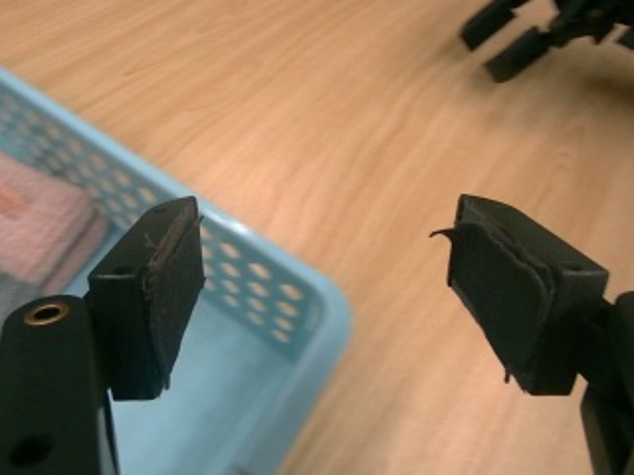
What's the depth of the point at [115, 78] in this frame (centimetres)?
Approximately 31.6 cm.
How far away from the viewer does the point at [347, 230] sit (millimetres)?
Approximately 266 mm.
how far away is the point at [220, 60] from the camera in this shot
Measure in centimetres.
Approximately 34.2 cm.
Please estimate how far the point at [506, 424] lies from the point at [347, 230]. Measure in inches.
Approximately 5.2 in.
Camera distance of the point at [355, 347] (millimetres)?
Approximately 227 mm.
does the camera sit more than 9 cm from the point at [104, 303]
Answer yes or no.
No.
